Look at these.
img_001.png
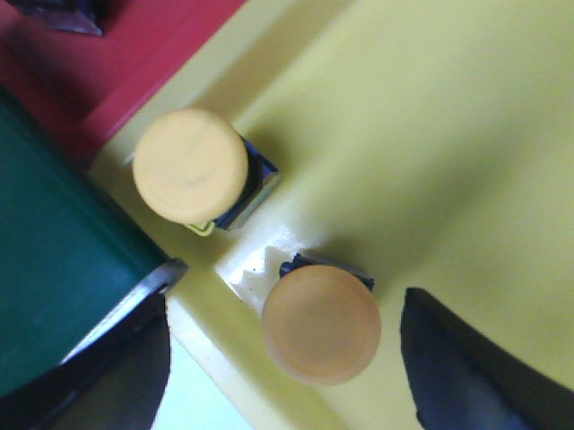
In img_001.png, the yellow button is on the left.
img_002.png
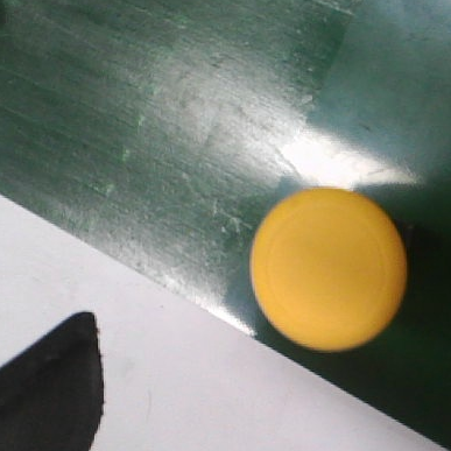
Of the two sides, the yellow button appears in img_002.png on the right.
